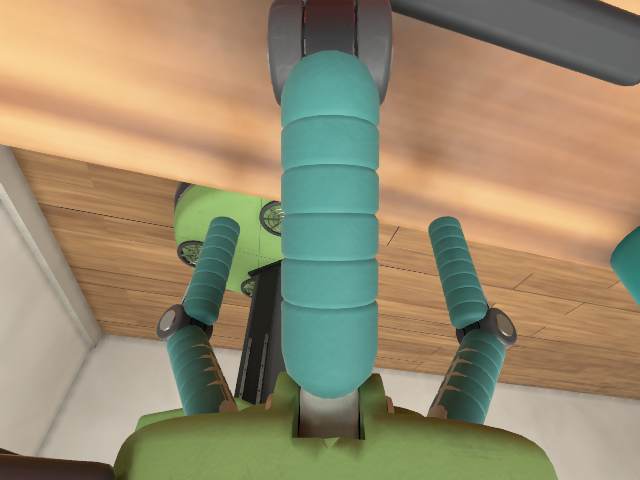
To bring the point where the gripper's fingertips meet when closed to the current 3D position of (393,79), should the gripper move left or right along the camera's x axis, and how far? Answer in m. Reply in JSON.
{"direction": "right", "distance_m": 0.024}

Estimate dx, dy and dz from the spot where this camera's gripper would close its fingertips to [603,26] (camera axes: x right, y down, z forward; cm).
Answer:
(4.1, -0.9, -7.6)

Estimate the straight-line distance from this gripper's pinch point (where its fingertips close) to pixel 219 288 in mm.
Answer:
63

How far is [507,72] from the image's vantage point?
4.98 inches

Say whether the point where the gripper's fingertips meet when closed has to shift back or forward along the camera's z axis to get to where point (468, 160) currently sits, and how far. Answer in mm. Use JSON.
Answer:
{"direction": "forward", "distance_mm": 26}

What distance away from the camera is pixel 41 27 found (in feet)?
0.39

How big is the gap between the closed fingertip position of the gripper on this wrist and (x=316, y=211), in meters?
0.09

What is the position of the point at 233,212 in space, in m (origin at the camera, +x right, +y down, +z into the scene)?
(-0.236, -0.075, 0.899)

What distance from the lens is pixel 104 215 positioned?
1251mm

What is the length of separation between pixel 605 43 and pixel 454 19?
0.087 feet

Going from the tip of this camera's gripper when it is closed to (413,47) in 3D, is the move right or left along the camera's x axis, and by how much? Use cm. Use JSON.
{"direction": "right", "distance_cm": 2.9}

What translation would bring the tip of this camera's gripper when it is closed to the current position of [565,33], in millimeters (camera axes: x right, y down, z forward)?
(36, -9, -76)

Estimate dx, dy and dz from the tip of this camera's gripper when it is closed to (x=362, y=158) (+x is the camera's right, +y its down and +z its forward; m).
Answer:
(0.000, 0.015, -0.089)

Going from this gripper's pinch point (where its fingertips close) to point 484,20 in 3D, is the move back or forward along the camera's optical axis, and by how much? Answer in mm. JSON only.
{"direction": "back", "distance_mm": 77}

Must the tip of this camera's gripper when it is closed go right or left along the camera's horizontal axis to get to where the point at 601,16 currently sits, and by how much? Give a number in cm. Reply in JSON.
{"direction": "right", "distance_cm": 4.0}

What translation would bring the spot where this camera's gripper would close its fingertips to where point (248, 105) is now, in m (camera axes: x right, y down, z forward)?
(-0.035, -0.031, 0.008)

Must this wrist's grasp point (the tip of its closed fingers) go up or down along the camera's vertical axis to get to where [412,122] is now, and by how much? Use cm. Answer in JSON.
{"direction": "up", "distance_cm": 2.5}

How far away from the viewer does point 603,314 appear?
1.71 meters
